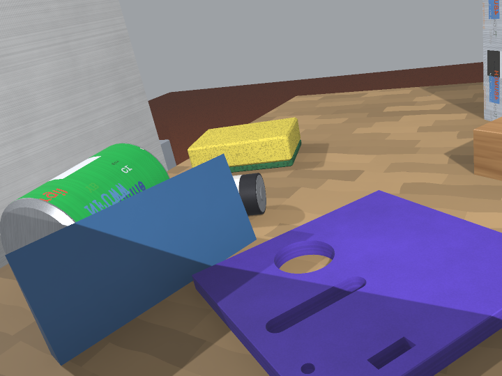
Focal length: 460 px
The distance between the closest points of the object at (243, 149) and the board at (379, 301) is 5 inches.
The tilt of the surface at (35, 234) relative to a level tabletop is 90 deg.
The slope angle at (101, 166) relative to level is 23 deg.
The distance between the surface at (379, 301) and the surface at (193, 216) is 5 inches.
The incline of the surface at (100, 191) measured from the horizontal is 48 deg.
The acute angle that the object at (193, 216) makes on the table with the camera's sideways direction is 43 deg.
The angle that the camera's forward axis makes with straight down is 68 deg.
